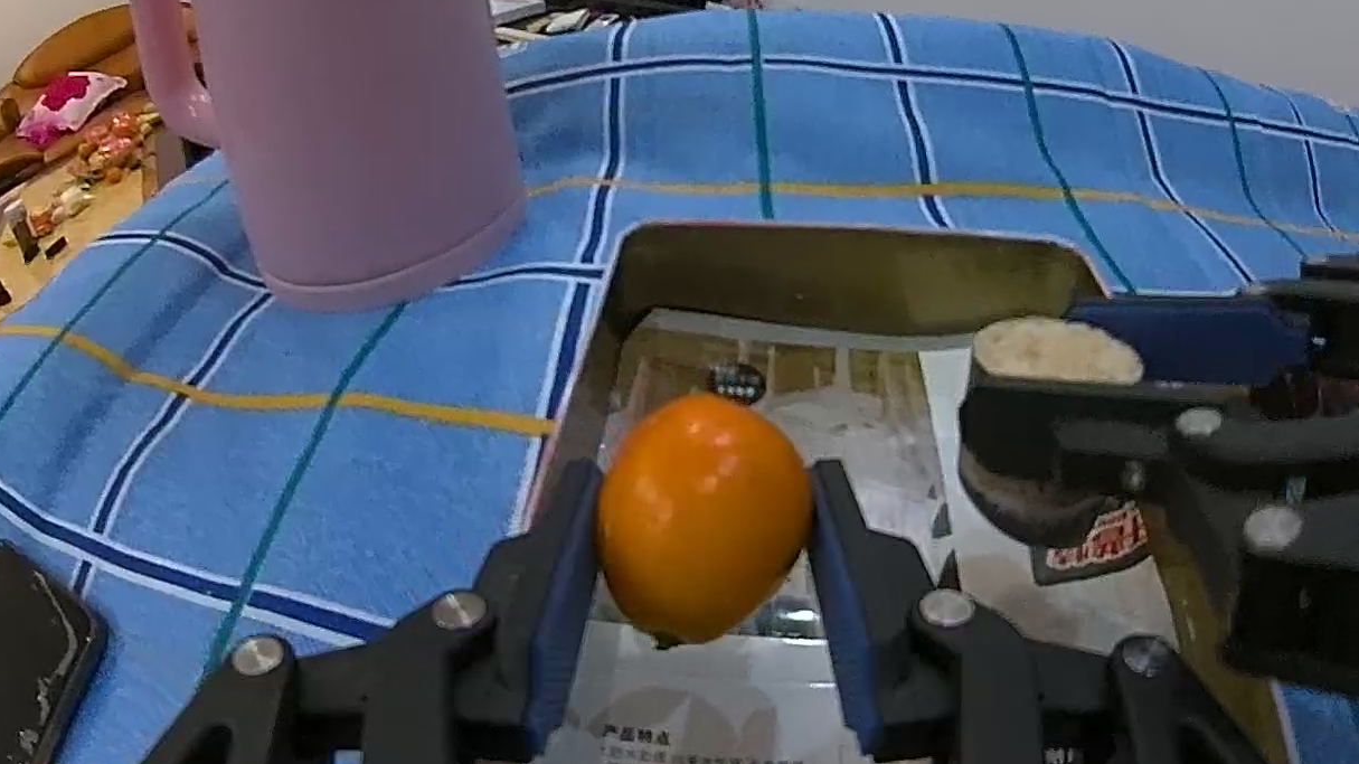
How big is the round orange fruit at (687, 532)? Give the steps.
Real size ≈ 3.9 cm
Edges: (630, 621), (762, 416)
Apparent size = √((762 − 630)² + (621 − 416)²) = 244 px
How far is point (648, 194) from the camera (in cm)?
31.9
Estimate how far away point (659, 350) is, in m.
0.225
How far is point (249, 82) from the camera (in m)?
0.204
